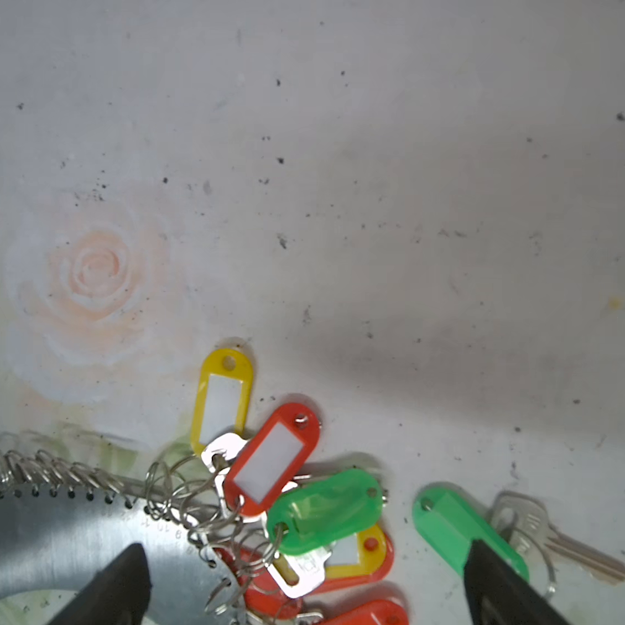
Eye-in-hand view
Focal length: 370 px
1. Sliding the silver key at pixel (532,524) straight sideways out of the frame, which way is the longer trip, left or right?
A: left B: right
A
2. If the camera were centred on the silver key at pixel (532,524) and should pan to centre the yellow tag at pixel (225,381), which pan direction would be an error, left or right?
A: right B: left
A
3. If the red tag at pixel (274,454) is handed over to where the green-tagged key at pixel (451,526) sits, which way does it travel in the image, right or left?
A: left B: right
B
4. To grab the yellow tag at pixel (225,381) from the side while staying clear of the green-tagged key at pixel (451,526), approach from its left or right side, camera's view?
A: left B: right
A
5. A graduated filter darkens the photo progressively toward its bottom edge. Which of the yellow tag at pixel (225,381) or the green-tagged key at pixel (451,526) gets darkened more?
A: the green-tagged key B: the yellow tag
A
